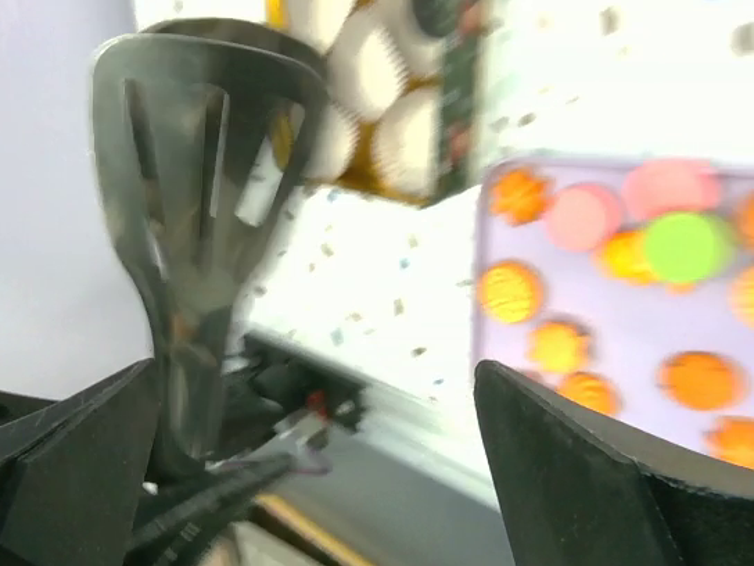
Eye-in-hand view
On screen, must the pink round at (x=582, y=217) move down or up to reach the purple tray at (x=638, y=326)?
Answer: Down
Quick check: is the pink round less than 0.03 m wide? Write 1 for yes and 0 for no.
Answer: 0
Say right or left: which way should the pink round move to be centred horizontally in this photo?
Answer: Left
